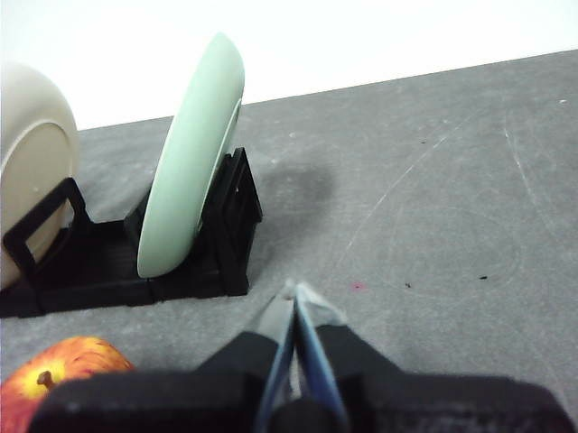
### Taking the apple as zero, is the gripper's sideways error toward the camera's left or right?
Right.

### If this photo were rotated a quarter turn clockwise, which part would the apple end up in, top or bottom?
Top.

